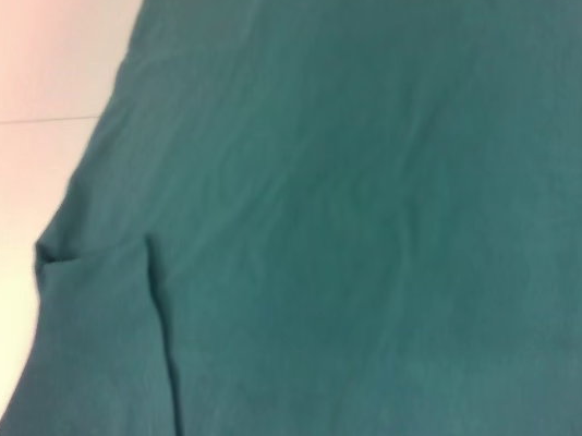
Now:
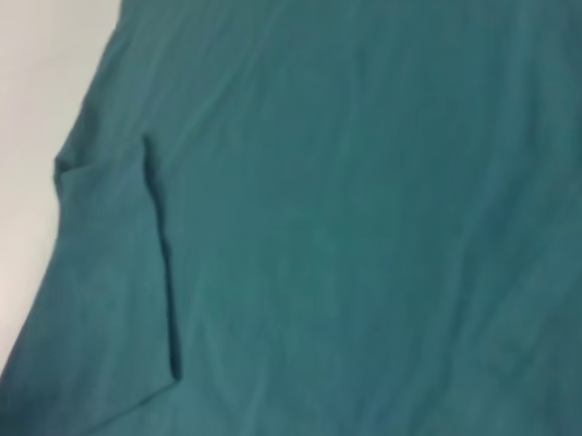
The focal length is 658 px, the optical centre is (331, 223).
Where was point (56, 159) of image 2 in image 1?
[37, 244]
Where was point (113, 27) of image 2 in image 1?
[106, 102]
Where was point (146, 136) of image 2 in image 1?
[149, 237]
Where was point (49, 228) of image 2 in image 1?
[23, 319]
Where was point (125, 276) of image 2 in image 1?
[123, 397]
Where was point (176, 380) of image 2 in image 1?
out of view
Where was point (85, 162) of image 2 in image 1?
[72, 253]
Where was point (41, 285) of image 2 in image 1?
[15, 388]
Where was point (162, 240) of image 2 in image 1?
[168, 361]
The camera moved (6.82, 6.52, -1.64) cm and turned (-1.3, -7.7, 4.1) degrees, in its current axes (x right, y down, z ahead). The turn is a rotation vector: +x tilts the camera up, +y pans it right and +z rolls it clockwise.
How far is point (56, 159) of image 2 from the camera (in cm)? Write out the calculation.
In image 1: (37, 244)
Lens distortion: small
With the camera's turn undone = (37, 244) rotated by (1.3, 7.7, -4.1) degrees = (139, 245)
Shift in y = 245 - 159 = 86 px
Pixels from centre = 245 - 223 = 22 px
Depth = (focal length · move down - pixels from centre · move ahead) / shift = (658 · 6.52 - 22 · (-1.64)) / 86 = (4290.16 - (-36.08)) / 86 = 4326.24 / 86 = 50.3 cm
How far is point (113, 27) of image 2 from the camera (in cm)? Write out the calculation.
In image 1: (106, 102)
Lens distortion: small
With the camera's turn undone = (106, 102) rotated by (1.3, 7.7, -4.1) degrees = (192, 104)
Shift in x = 192 - 113 = 79 px
Pixels from centre = 192 - 331 = -139 px
Depth = (focal length · move right - pixels from centre · move ahead) / shift = (658 · 6.82 - (-139) · (-1.64)) / 79 = (4487.56 - 227.96) / 79 = 4259.6 / 79 = 53.9 cm
